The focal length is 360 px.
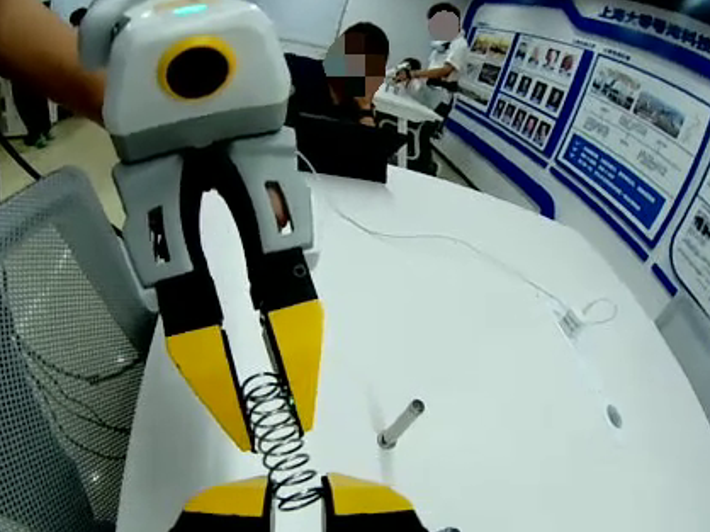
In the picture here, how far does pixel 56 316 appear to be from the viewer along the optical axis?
20.1 centimetres

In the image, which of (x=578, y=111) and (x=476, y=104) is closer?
(x=578, y=111)

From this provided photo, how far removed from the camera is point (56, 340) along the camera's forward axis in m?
0.20

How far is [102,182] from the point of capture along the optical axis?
1859 mm

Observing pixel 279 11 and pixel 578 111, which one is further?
pixel 279 11

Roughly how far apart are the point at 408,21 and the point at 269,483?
5078 millimetres

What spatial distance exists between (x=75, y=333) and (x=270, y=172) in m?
0.22

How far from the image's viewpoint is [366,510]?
7.4 cm

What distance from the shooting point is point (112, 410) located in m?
0.24

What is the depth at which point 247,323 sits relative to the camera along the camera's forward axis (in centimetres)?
32.9

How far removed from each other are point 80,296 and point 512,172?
3554mm

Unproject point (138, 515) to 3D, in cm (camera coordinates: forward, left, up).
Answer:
(15.9, 13.7, -16.2)

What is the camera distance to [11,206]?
0.15 metres

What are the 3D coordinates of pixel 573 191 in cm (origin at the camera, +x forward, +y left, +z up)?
(240.0, -173.0, 62.6)

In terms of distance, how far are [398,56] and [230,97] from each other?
4.90m

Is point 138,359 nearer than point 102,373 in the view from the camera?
No

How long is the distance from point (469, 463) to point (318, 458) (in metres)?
0.14

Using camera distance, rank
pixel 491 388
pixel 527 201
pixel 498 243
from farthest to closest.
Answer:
pixel 527 201 > pixel 498 243 > pixel 491 388

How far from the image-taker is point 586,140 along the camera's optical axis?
2.22 m

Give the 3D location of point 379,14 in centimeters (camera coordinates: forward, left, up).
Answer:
(377.4, -45.0, 324.2)

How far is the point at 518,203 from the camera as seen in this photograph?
3.07m

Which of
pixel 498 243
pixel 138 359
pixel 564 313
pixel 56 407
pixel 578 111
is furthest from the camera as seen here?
pixel 578 111

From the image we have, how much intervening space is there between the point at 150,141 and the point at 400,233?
0.48 metres
